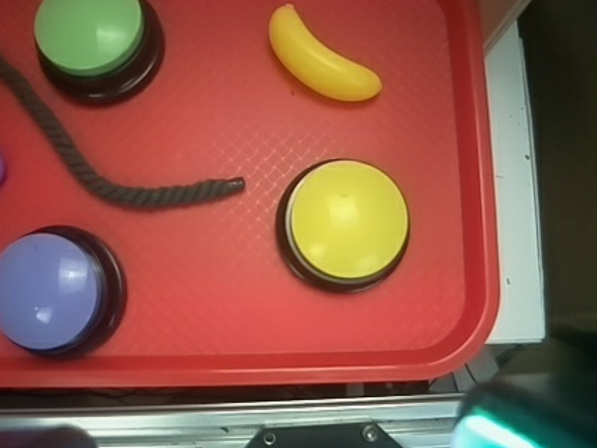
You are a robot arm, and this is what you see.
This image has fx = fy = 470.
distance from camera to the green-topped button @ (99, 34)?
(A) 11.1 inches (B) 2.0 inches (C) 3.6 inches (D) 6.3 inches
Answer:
A
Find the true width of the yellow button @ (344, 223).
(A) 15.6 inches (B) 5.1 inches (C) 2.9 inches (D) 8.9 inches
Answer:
C
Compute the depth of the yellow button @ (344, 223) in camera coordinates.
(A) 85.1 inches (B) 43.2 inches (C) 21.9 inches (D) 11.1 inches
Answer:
D
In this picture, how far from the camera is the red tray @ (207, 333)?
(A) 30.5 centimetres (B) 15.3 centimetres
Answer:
A
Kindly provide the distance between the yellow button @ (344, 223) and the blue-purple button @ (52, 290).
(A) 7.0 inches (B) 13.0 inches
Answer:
A
